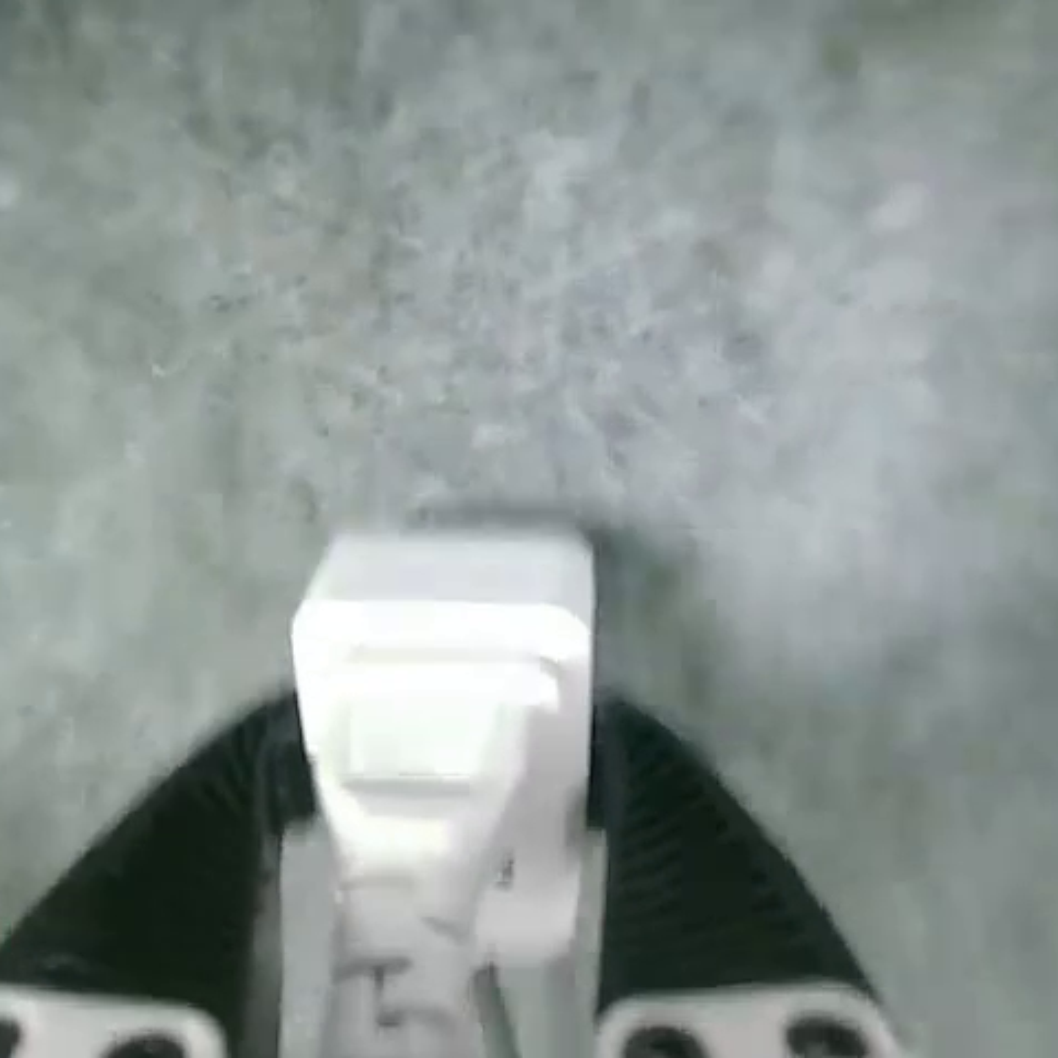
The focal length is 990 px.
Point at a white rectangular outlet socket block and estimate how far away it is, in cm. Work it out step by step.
Location: (481, 666)
Edge pixels: (307, 748), (589, 748)
Apparent span = 589 − 307 = 282 px
True span ≈ 3.1 cm
Distance from the camera = focal length × true span ÷ apparent span = 990 × 3.1 ÷ 282 = 10.9 cm
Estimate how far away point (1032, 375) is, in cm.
9.9
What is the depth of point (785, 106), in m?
0.088
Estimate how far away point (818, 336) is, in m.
0.100
